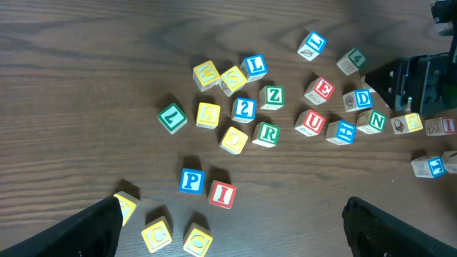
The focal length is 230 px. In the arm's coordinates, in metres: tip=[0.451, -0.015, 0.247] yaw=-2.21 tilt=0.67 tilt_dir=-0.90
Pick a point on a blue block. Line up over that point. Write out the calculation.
Blue block: pixel (193, 175)
Spot straight below the gripper: (194, 184)
Gap right in the image ≈ -0.002 m
Gap up in the image ≈ 0.011 m
Image right, in the arm's axes = (cos(yaw), sin(yaw)) = (cos(-2.21), sin(-2.21)) = (-0.597, -0.803)
Image up, in the arm's axes = (-sin(yaw), cos(yaw)) = (0.803, -0.597)
Move = gap right × image right + gap up × image up = -0.002 × (-0.597, -0.803) + 0.011 × (0.803, -0.597) = (0.010, -0.005) m
Goal = tip + move = (0.451, -0.015) + (0.010, -0.005) = (0.461, -0.020) m
Distance to move = √(0.010² + (-0.005)²) = 0.011 m
Lined up before the move (within 0.02 m)? 0.011 < 0.02, so yes
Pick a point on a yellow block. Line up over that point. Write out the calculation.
Yellow block: pixel (156, 234)
Spot straight below the gripper: (194, 184)
Gap right in the image ≈ -0.046 m
Gap up in the image ≈ -0.063 m
Image right, in the arm's axes = (cos(yaw), sin(yaw)) = (cos(-2.21), sin(-2.21)) = (-0.597, -0.803)
Image up, in the arm's axes = (-sin(yaw), cos(yaw)) = (0.803, -0.597)
Move = gap right × image right + gap up × image up = -0.046 × (-0.597, -0.803) + (-0.063) × (0.803, -0.597) = (-0.023, 0.075) m
Goal = tip + move = (0.451, -0.015) + (-0.023, 0.075) = (0.428, 0.060) m
Distance to move = √((-0.023)² + 0.075²) = 0.078 m
Lined up before the move (within 0.02 m)? 0.078 ≥ 0.02, so no
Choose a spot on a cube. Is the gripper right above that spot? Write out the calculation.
Cube: pixel (311, 46)
Spot straight below the gripper: (194, 184)
Gap right in the image ≈ 0.182 m
Gap up in the image ≈ 0.220 m
Image right, in the arm's axes = (cos(yaw), sin(yaw)) = (cos(-2.21), sin(-2.21)) = (-0.597, -0.803)
Image up, in the arm's axes = (-sin(yaw), cos(yaw)) = (0.803, -0.597)
Move = gap right × image right + gap up × image up = 0.182 × (-0.597, -0.803) + 0.220 × (0.803, -0.597) = (0.068, -0.277) m
Goal = tip + move = (0.451, -0.015) + (0.068, -0.277) = (0.519, -0.292) m
Distance to move = √(0.068² + (-0.277)²) = 0.285 m
Lined up (within 0.02 m)? 0.285 ≥ 0.02, so no
